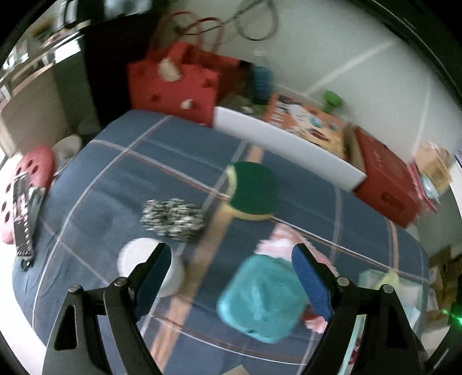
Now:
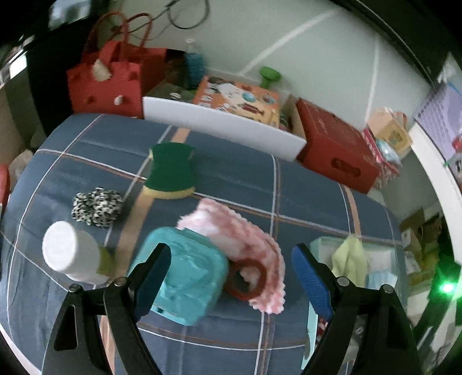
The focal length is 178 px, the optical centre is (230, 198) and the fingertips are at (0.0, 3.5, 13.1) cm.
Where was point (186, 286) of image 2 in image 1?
[281, 311]
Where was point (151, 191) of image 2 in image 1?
[232, 211]
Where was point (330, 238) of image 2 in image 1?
[376, 271]
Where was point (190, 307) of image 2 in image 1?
[279, 329]
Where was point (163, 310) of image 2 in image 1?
[254, 331]
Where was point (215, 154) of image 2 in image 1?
[288, 179]
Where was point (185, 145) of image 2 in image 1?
[263, 166]
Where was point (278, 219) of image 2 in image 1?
[337, 249]
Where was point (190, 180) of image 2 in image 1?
[269, 204]
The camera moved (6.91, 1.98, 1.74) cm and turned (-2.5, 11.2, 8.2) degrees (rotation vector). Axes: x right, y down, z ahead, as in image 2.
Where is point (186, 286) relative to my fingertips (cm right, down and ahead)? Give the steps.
Match in image 1: (281, 311)
Lens distortion: too large to triangulate
Depth by eye: about 13.2 cm
Right of the camera: about -3.7 cm
Down from the camera: about 7.3 cm
From the fingertips = (right, down, depth) - fingertips = (-3.7, 7.3, 13.2) - (0.0, 3.5, 13.1) = (-3.7, 3.8, 0.1) cm
Between the fingers? no
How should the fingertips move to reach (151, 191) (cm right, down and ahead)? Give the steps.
Match in image 1: (232, 211)
Lens distortion: too large to triangulate
Depth by eye: about 23.7 cm
Right of the camera: about -11.3 cm
Down from the camera: about -1.0 cm
From the fingertips = (right, down, depth) - fingertips = (-11.3, -1.0, 23.7) - (0.0, 3.5, 13.1) = (-11.3, -4.5, 10.6) cm
Between the fingers? no
